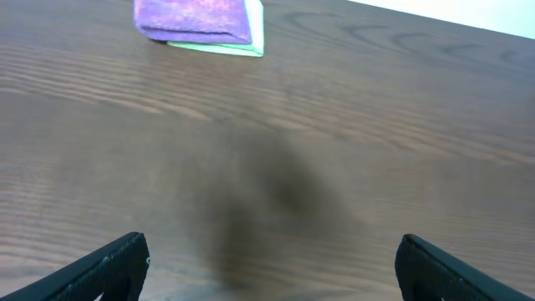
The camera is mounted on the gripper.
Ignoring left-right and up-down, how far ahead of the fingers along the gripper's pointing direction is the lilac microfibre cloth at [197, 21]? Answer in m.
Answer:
0.319m
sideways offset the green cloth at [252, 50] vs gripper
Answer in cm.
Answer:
left by 2.6cm
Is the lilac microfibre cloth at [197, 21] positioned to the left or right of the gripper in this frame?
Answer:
left
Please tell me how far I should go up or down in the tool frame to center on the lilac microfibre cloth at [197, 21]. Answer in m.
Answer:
up by 0.069m
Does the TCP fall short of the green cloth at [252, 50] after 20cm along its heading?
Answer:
yes
